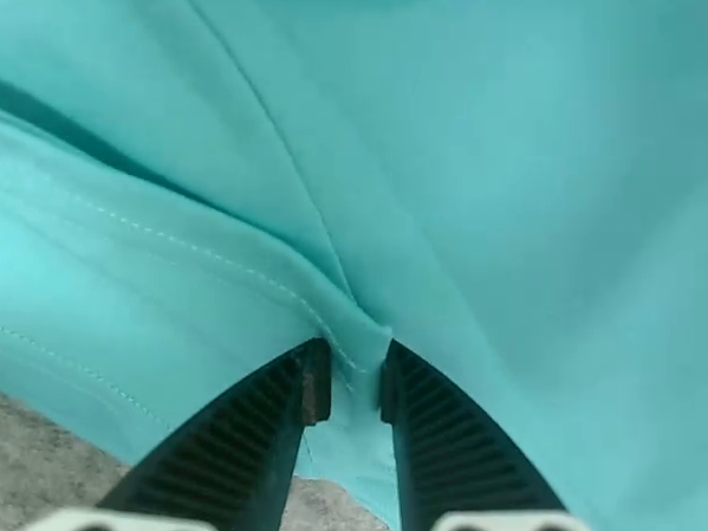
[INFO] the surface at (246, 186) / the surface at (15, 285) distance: 6.4 centimetres
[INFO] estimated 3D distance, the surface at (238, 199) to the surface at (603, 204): 7.8 centimetres
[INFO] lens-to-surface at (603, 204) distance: 11.3 centimetres
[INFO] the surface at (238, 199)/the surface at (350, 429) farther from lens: the surface at (350, 429)
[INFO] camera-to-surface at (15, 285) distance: 13.0 centimetres
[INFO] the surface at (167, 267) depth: 12.4 centimetres
